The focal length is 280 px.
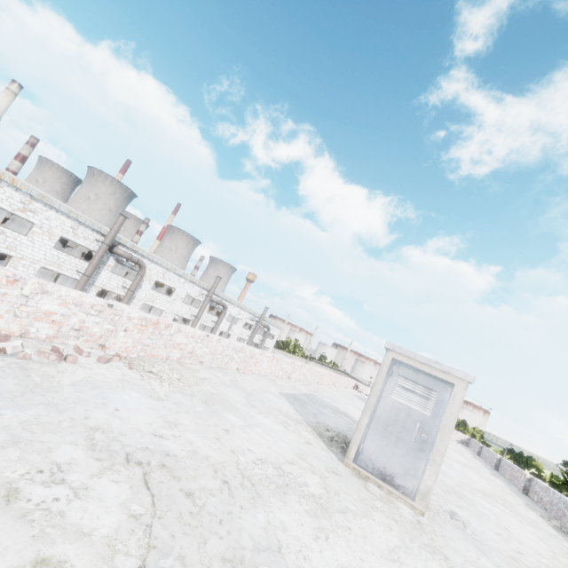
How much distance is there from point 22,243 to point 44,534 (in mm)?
23928

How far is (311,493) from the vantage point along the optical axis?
348cm

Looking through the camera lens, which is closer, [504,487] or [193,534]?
[193,534]

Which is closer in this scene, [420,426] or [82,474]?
[82,474]

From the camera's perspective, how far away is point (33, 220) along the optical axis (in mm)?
18969

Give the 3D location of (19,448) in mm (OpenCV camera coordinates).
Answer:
(-1940, 1206, 2080)

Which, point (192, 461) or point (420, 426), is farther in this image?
point (420, 426)

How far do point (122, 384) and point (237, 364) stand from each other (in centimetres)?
500

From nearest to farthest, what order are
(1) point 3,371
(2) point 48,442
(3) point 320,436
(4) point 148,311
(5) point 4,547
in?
(5) point 4,547
(2) point 48,442
(1) point 3,371
(3) point 320,436
(4) point 148,311

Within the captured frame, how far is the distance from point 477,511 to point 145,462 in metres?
7.27

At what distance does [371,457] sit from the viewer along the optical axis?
492 cm

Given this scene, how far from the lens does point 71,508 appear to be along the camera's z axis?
1.82m

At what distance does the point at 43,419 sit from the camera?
8.26 feet

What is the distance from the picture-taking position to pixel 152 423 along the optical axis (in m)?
3.32

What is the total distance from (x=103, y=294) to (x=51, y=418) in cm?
4747

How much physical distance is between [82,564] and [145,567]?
34 centimetres

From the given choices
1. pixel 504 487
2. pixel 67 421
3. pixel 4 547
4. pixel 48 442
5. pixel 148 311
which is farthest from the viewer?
pixel 148 311

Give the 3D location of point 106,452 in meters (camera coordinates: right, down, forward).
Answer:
(-1.55, 1.47, 2.48)

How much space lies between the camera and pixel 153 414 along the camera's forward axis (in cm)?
357

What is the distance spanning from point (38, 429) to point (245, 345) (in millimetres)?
6786

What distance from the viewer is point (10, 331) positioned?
12.5 ft

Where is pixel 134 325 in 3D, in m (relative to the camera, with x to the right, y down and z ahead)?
(-2.70, 0.74, 5.12)

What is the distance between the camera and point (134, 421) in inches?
126
